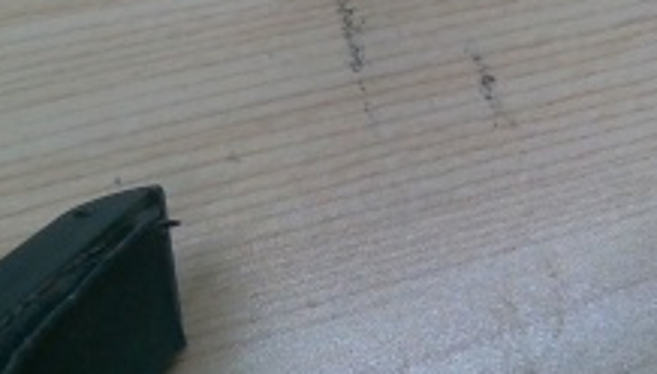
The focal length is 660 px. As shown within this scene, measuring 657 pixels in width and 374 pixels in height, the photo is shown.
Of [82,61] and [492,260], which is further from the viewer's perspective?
[82,61]

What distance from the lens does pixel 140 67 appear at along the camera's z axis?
12.8 centimetres

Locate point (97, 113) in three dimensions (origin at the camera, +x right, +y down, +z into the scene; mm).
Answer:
(-41, -13, 125)

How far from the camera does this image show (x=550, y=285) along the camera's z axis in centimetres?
9.8

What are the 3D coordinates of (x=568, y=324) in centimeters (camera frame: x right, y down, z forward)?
(3.6, 2.1, 9.5)

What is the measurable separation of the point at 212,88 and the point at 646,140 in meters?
0.078

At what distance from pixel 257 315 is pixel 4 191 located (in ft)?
0.167

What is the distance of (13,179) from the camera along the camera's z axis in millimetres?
121

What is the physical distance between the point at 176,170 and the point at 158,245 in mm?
34

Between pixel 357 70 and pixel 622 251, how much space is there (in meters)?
0.056

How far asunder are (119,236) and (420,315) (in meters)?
0.045

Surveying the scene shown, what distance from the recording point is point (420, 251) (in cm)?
10.4

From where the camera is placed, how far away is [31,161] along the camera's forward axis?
0.401ft

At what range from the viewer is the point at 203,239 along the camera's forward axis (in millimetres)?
111

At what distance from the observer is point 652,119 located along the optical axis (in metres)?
0.107

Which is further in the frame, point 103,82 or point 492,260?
point 103,82

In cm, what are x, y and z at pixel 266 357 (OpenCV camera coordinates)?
(-0.9, 2.6, 10.1)

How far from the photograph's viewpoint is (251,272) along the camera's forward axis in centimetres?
10.7

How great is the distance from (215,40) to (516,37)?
0.057 meters

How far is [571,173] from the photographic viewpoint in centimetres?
10.5
